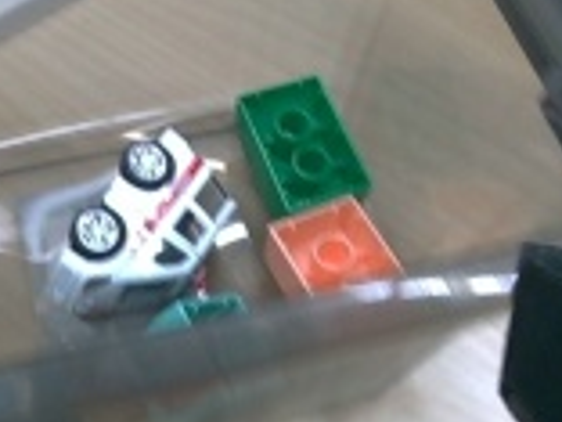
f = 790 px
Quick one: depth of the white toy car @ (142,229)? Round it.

Its depth is about 23 cm.

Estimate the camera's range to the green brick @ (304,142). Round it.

Its depth is about 28 cm.

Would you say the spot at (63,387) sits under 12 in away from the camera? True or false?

true

